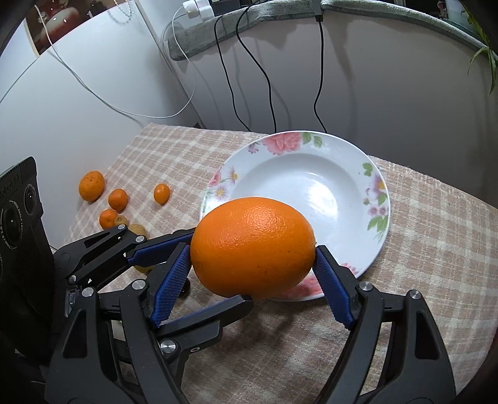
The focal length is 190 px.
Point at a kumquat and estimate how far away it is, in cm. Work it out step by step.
Position in the image: (161, 193)
Edges: (156, 203), (166, 184)
Span in pixels = √((166 - 156)² + (203 - 184)²) = 21 px
Real span ≈ 3.0 cm
Depth = focal length · real span / span in pixels = 190 · 3.0 / 21 = 27.1 cm
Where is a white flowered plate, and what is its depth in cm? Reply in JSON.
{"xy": [377, 199], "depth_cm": 14.2}
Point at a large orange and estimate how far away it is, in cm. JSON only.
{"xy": [251, 245], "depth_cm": 8.9}
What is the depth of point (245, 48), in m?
0.311
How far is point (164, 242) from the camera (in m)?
0.117
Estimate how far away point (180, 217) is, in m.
0.233
